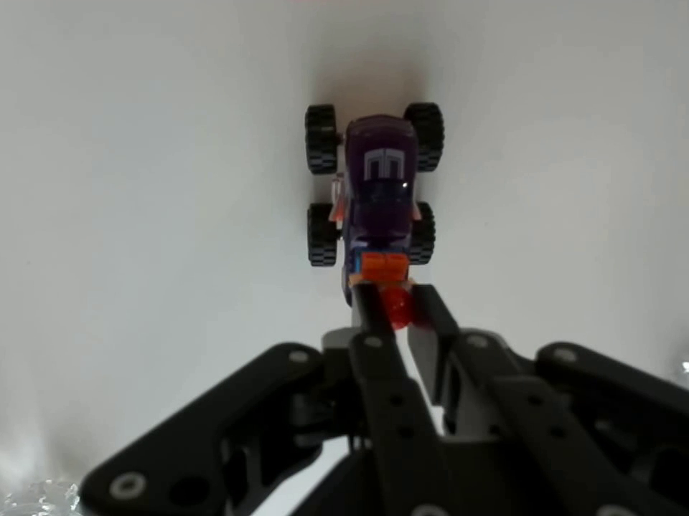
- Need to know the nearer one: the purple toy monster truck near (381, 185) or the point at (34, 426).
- the purple toy monster truck near (381, 185)
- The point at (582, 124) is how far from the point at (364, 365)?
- 17.0 centimetres
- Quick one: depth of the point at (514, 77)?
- 22.3 centimetres
